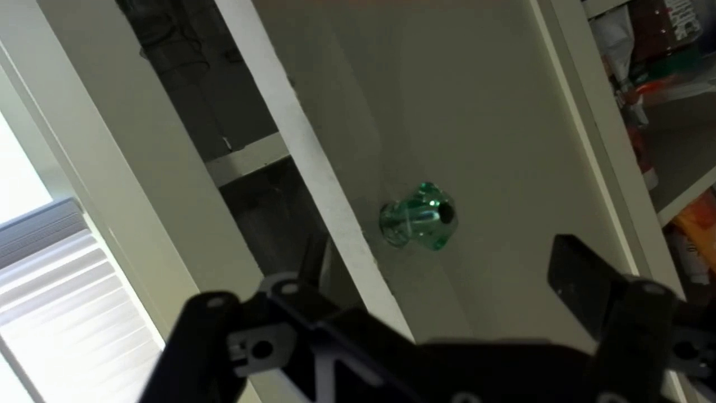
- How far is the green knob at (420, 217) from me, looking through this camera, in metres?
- 0.171 m
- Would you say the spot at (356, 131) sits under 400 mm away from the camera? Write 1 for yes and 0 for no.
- 1
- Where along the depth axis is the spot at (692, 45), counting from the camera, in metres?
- 0.609 m
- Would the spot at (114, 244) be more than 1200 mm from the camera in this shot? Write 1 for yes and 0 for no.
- 0
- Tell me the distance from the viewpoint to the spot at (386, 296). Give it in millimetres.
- 182 mm
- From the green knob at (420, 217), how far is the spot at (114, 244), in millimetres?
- 517 mm
